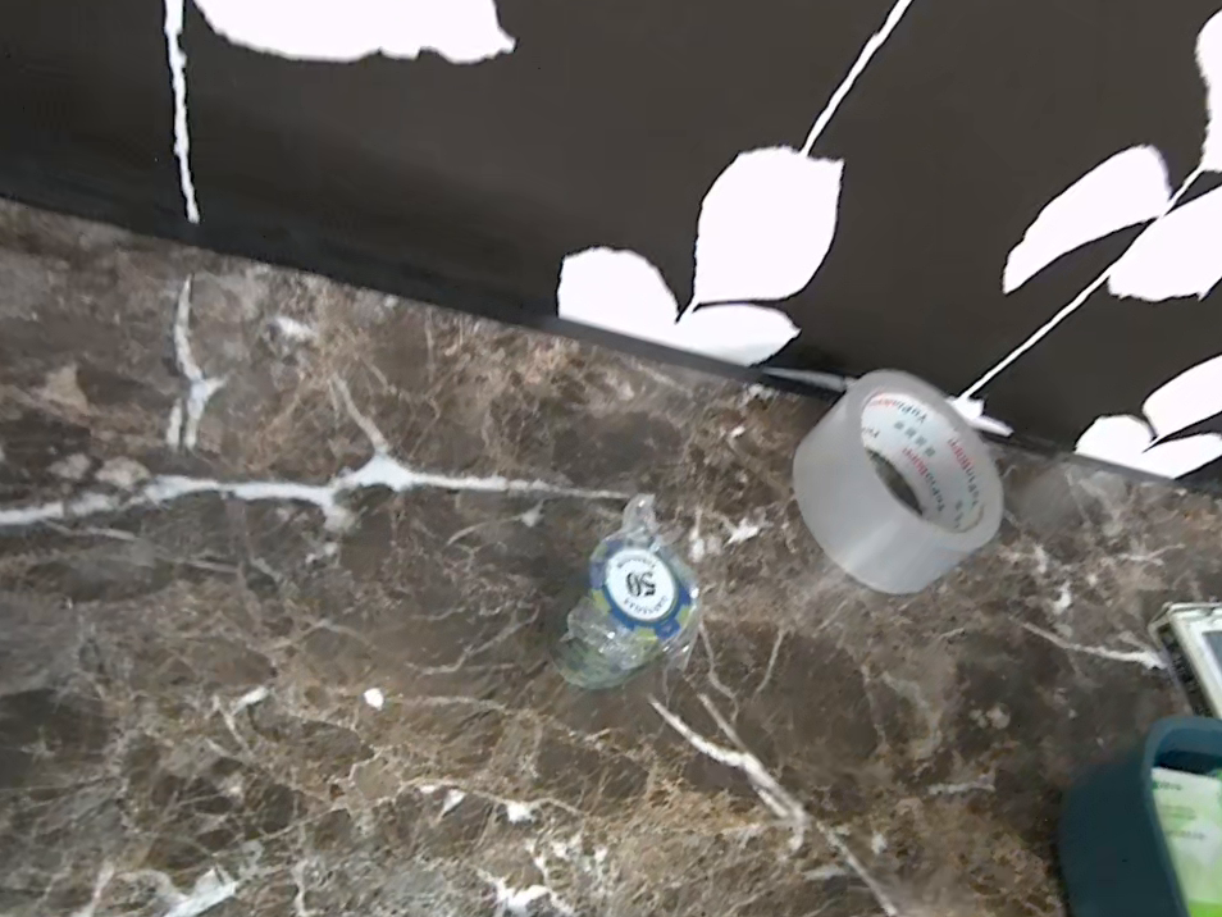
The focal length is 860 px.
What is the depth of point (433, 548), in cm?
32.7
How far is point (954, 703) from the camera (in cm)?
42.6
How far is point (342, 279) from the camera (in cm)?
37.3
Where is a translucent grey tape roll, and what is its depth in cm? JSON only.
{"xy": [894, 423], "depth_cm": 46.6}
